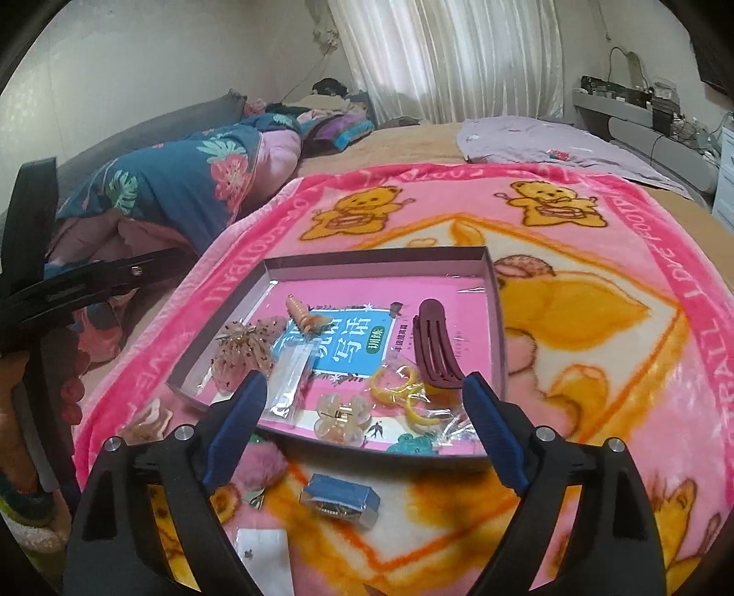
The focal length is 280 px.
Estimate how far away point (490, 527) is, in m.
0.12
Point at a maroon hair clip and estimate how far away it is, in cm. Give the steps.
Position in the image: (436, 349)
Opposite edges: (415, 352), (450, 341)
Apparent span = √((450 - 415)² + (352 - 341)²) = 37 px
Real span ≈ 3.1 cm
Distance from the camera = focal length × real span / apparent span = 280 × 3.1 / 37 = 23.5 cm
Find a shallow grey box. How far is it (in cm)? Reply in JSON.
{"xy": [496, 294], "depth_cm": 23.4}
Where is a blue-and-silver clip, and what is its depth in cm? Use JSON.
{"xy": [342, 502], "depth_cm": 13.5}
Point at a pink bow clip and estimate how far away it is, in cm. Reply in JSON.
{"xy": [243, 351], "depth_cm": 26.0}
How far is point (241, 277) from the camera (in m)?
0.45
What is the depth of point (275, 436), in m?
0.18
